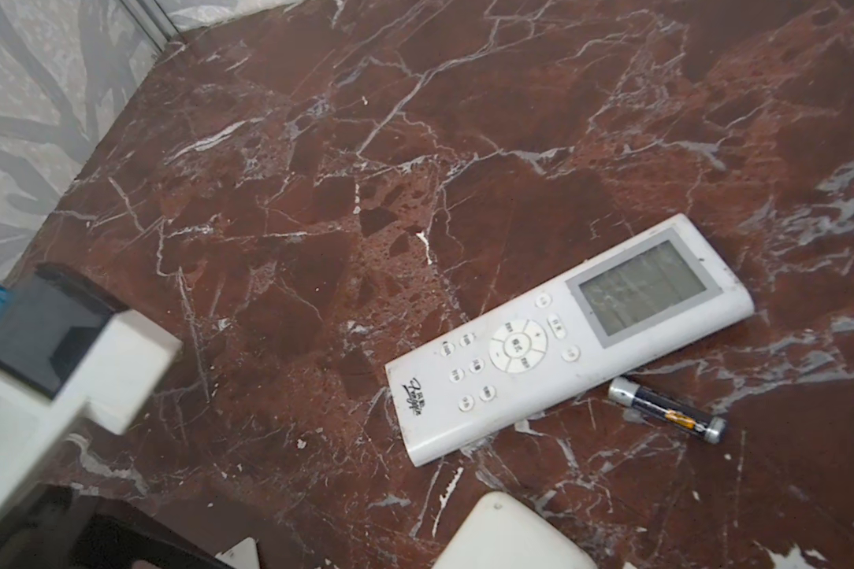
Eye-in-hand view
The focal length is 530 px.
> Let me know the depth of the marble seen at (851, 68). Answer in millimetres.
253 millimetres.
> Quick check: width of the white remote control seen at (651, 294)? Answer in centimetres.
5.2 centimetres.
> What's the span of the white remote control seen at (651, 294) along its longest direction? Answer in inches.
6.0 inches.
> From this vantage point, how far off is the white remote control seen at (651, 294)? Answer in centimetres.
22.8 centimetres.
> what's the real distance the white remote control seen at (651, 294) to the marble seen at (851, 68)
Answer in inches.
6.0 inches.
